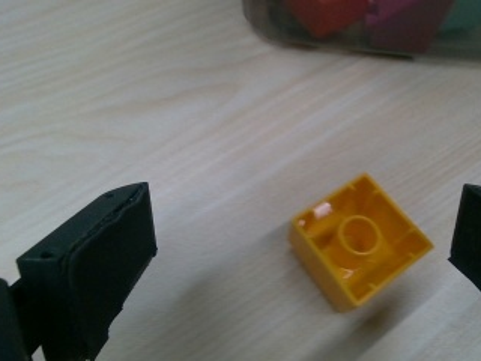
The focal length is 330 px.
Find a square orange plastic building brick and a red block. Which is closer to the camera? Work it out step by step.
Square orange plastic building brick: pixel (358, 242), depth ≈ 11.2 cm
Red block: pixel (325, 15), depth ≈ 15.7 cm
Compare the depths: 11.2 < 15.7
Answer: square orange plastic building brick
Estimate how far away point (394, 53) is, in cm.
17.1
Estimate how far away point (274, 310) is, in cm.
11.0
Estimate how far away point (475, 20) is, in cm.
15.9
